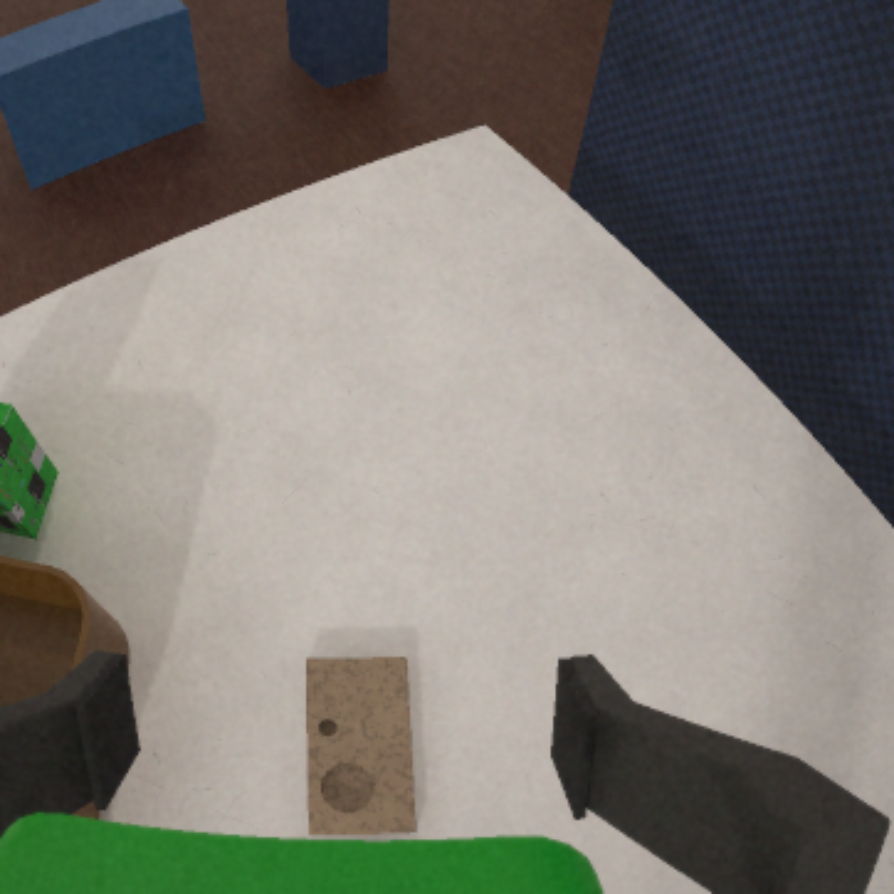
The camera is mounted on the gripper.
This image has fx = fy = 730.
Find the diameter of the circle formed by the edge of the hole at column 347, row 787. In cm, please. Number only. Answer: 2.6
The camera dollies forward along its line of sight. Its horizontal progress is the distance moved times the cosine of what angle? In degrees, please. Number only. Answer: 59
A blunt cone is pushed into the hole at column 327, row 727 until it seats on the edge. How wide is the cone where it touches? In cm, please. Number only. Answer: 0.9
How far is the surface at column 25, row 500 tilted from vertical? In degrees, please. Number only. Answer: 0
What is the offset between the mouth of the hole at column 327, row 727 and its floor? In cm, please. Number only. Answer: 0.6
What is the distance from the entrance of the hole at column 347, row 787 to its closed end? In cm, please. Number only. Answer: 0.7
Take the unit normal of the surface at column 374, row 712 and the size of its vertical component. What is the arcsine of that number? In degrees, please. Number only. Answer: 90
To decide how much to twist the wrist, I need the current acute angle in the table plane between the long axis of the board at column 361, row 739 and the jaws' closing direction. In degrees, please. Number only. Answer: 88
